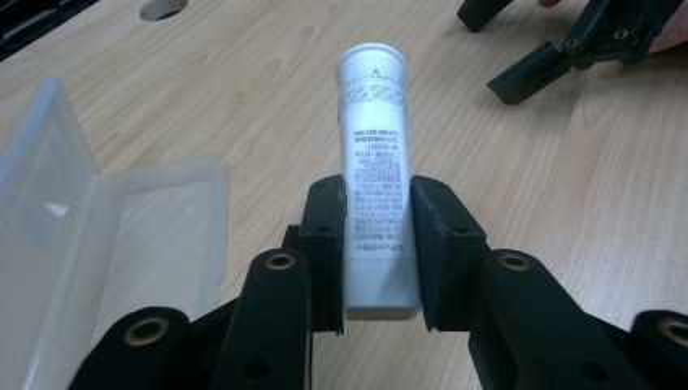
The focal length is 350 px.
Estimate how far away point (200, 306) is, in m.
0.18
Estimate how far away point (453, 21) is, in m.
0.28
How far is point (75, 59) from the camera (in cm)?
31.8
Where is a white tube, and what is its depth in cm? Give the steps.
Pixel: (374, 163)
Edge pixels: (345, 182), (410, 181)
Span in pixels = sqrt((410 - 345)^2 + (182 - 181)^2) = 65 px
Real span ≈ 1.9 cm
Depth = focal length * real span / span in pixels = 350 * 1.9 / 65 = 10.2 cm
